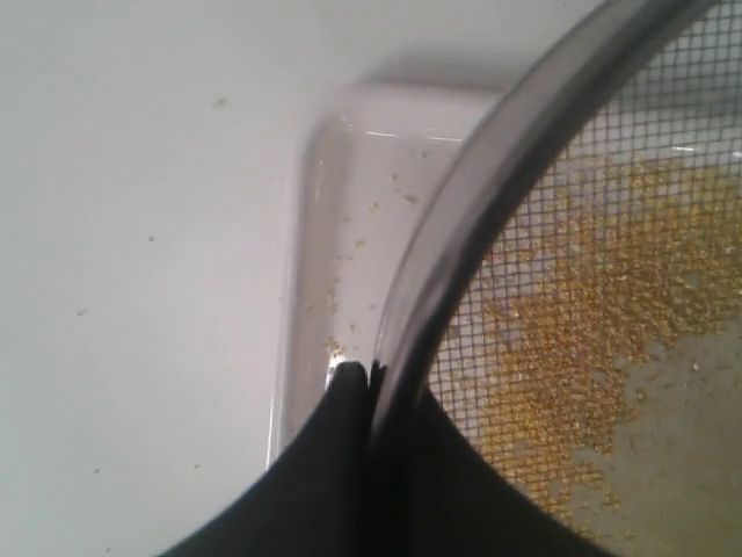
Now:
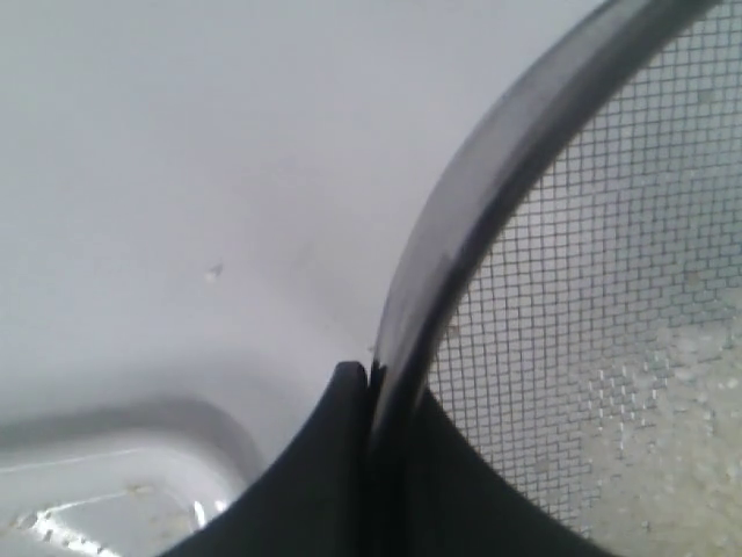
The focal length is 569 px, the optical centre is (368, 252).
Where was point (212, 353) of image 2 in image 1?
out of view
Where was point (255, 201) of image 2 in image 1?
out of view
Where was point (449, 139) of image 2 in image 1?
out of view
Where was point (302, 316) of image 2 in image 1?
out of view
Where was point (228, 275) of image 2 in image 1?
out of view
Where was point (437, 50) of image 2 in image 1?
out of view
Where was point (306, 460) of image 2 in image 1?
on the gripper
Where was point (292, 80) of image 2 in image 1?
out of view
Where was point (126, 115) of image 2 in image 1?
out of view
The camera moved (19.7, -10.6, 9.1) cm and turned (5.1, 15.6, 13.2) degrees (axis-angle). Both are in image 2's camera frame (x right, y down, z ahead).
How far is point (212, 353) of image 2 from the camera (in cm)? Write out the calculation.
In image 1: out of view, so can't triangulate
Depth by eye ≈ 17.2 cm
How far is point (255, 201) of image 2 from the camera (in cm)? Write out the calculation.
In image 1: out of view, so can't triangulate
Depth by eye ≈ 17.4 cm
